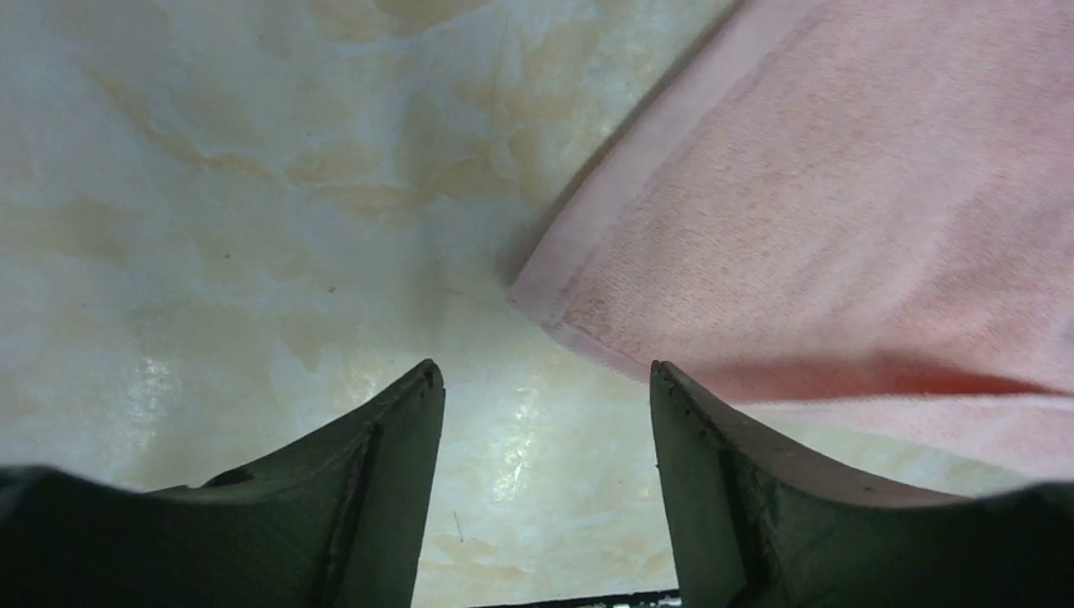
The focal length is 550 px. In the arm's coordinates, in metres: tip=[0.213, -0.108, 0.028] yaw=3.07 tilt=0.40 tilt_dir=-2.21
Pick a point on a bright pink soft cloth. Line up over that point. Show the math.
Bright pink soft cloth: pixel (807, 243)
Spot straight below the gripper: (531, 336)
Offset right in the image ~ 0.088 m
Offset up in the image ~ 0.022 m
Image right, in the arm's axes = (cos(yaw), sin(yaw)) = (cos(3.07), sin(3.07)) = (-0.997, 0.072)
Image up, in the arm's axes = (-sin(yaw), cos(yaw)) = (-0.072, -0.997)
Move = offset right * image right + offset up * image up = 0.088 * (-0.997, 0.072) + 0.022 * (-0.072, -0.997) = (-0.089, -0.016) m
Target = tip + move = (0.213, -0.108) + (-0.089, -0.016) = (0.124, -0.124) m
Length of the move = sqrt((-0.089)**2 + (-0.016)**2) = 0.090 m
Lined up already (within 0.02 m)? 0.090 >= 0.02, so no
